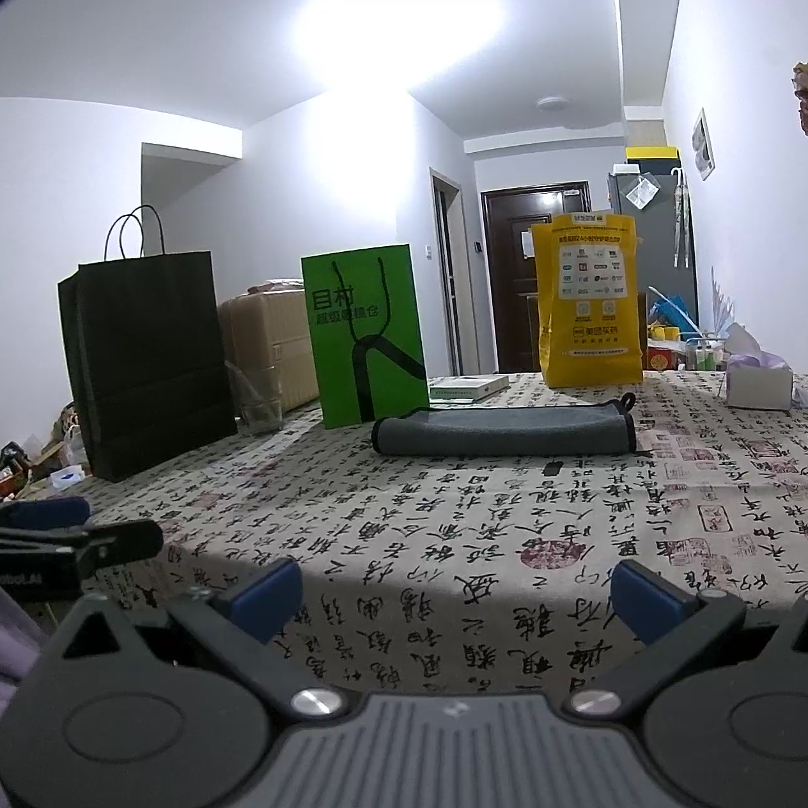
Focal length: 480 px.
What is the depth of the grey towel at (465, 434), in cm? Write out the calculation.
True size ~ 29.0 cm
Edges: (372, 442), (633, 422)
Size in the image = sqrt((633 - 372)**2 + (442 - 422)**2) = 262 px
Depth = focal length * true size / size in the image = 480 * 29.0 / 262 = 53.1 cm
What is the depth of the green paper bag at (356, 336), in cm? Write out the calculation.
True size ~ 16.7 cm
Edges: (312, 342), (419, 329)
Size in the image = sqrt((419 - 312)**2 + (342 - 329)**2) = 108 px
Depth = focal length * true size / size in the image = 480 * 16.7 / 108 = 74.2 cm
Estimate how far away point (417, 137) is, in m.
3.281
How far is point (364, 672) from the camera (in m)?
0.317
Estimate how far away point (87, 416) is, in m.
0.556
